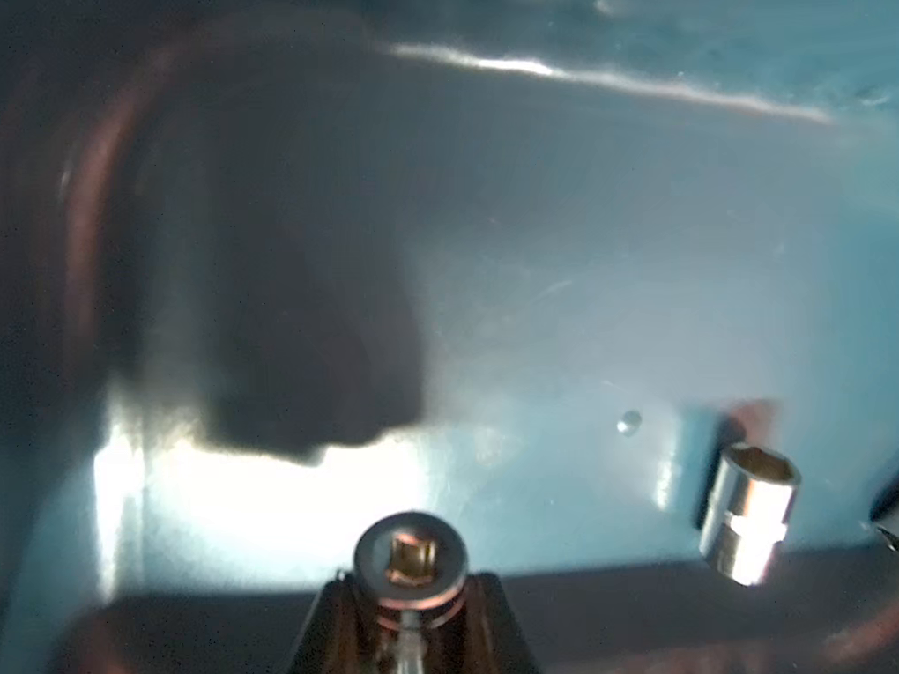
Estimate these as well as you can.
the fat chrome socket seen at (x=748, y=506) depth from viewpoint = 12.8 cm
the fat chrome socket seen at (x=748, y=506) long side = 2.8 cm
